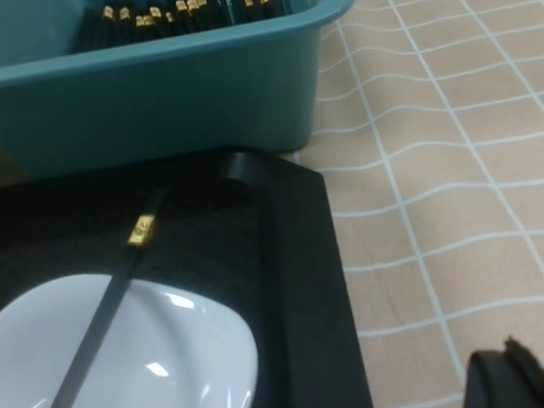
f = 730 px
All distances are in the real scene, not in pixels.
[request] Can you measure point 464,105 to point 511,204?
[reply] As the crow flies, point 464,105 to point 511,204 is 10 centimeters.
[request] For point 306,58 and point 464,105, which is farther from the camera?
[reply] Out of point 306,58 and point 464,105, the one further from the camera is point 464,105.
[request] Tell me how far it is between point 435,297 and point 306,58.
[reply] The vector from point 435,297 to point 306,58 has a length of 14 centimeters.
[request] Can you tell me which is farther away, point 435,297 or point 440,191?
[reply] Of point 435,297 and point 440,191, the camera is farther from point 440,191.
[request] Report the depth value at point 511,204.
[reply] Looking through the camera, point 511,204 is about 36 centimeters away.
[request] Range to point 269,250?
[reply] In this image, the depth of point 269,250 is roughly 36 centimeters.
